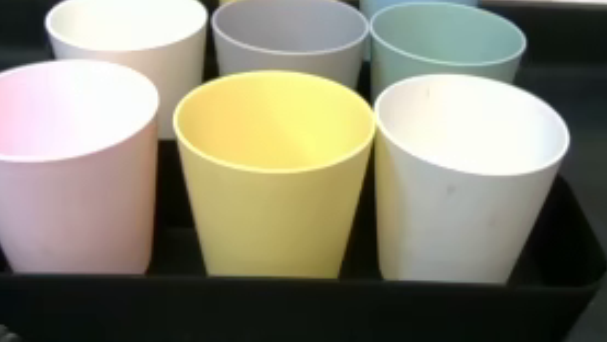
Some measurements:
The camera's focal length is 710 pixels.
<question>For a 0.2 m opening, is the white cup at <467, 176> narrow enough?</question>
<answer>yes</answer>
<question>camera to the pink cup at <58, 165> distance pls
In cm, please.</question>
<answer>24.0</answer>
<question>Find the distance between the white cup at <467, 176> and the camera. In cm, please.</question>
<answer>24.5</answer>
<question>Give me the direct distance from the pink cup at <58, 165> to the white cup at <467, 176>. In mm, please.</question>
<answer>140</answer>
